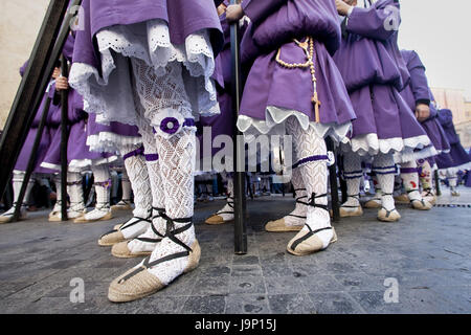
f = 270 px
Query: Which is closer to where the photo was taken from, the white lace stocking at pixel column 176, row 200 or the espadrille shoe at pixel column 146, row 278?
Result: The espadrille shoe.
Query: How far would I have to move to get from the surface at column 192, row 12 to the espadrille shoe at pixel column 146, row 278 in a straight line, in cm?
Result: 70.4 centimeters.
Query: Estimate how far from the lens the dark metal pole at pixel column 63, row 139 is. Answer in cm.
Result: 210.5 centimeters.
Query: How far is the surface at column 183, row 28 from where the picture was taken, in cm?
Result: 72.0 centimeters.
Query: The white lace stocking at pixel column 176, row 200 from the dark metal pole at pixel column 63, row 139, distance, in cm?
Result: 176.9 centimeters.
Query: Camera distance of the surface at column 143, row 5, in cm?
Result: 64.7 centimeters.
